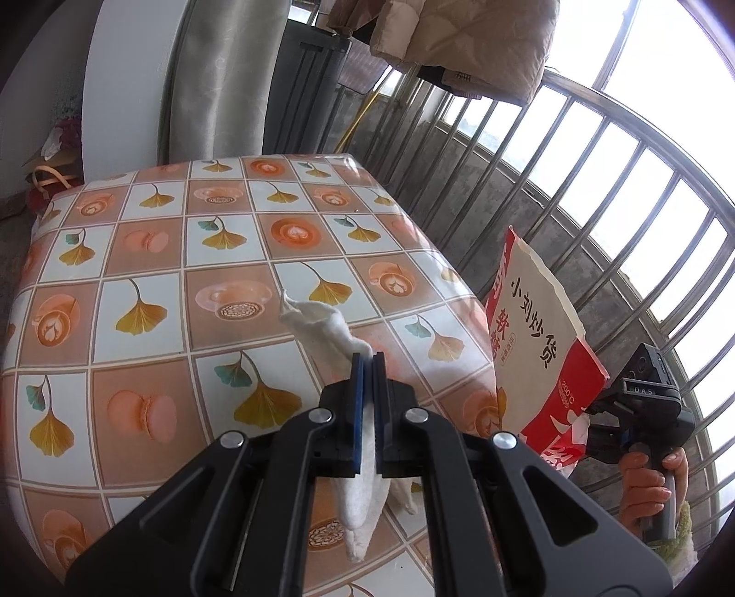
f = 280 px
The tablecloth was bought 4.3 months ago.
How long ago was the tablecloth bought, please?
4.3 months ago
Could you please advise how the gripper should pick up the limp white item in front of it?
Pinch a raised fold gently between the jaws and lift slowly so it doesn't slip or drag.
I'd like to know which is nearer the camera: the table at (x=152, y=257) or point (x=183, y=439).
point (x=183, y=439)
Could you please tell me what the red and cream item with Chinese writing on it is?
A paper food bag
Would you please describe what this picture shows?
A black two-jaw gripper reaches toward a white cloth on a table with a checked leaf-and-cup cover, while a hand on the right holds a device next to a red and cream paper bag, near metal railings and bright windows.
